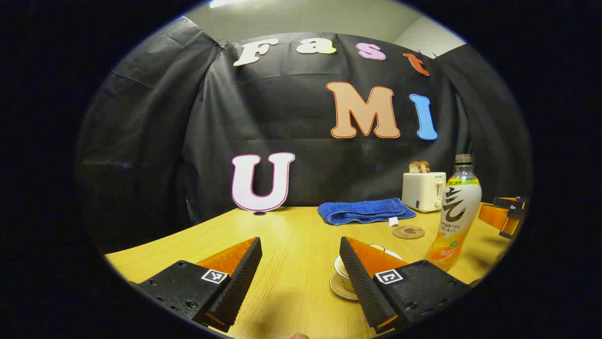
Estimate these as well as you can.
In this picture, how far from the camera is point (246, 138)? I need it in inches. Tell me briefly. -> Looks like 27.1 inches.
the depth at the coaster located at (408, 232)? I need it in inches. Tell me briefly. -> Close to 11.3 inches.
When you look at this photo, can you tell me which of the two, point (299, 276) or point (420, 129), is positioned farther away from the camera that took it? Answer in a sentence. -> Point (420, 129) is deeper.
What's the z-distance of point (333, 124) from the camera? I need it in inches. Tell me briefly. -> Looks like 25.4 inches.
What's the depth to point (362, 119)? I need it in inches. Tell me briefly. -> 24.5 inches, roughly.
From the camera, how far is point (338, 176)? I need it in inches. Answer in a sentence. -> I'd estimate 26.2 inches.
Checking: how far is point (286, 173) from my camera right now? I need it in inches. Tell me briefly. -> Looks like 26.7 inches.
